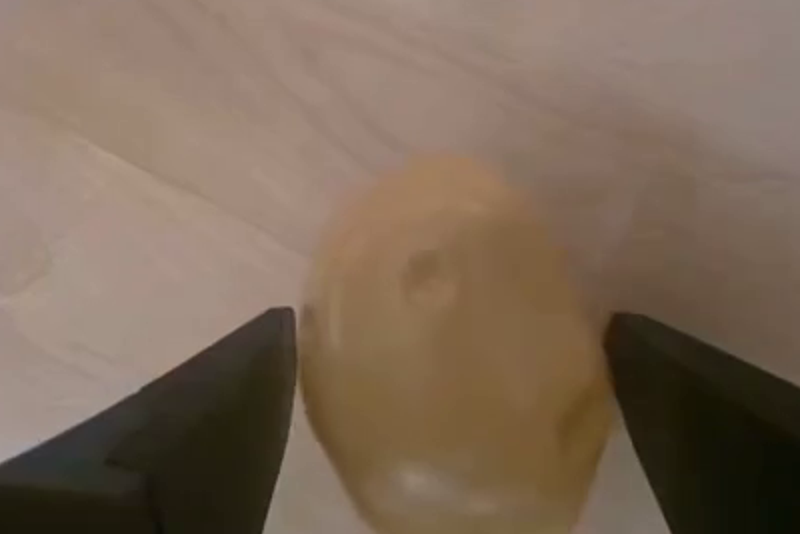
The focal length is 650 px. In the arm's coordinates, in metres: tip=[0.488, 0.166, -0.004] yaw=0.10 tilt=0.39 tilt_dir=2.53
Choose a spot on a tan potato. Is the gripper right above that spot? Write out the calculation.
Tan potato: at (459, 393)
Where the gripper would land: (469, 331)
Gap right in the picture ≈ 0.001 m
Gap up in the picture ≈ -0.006 m
Picture right, in the arm's axes = (cos(yaw), sin(yaw)) = (cos(0.10), sin(0.10)) = (0.995, 0.100)
Picture up, in the arm's axes = (-sin(yaw), cos(yaw)) = (-0.100, 0.995)
Move = gap right × picture right + gap up × picture up = 0.001 × (0.995, 0.100) + (-0.006) × (-0.100, 0.995) = (0.002, -0.006) m
Goal = tip + move = (0.488, 0.166) + (0.002, -0.006) = (0.490, 0.160) m
Distance to move = √(0.002² + (-0.006)²) = 0.006 m
Lined up (within 0.02 m)? 0.006 < 0.02, so yes
